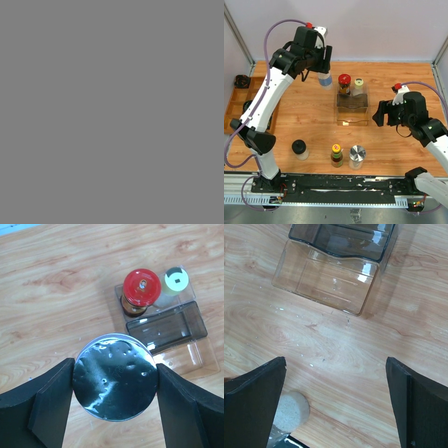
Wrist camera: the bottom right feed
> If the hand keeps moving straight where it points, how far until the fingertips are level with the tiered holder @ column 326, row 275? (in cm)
approx. 24 cm
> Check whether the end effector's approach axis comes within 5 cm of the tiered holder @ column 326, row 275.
no
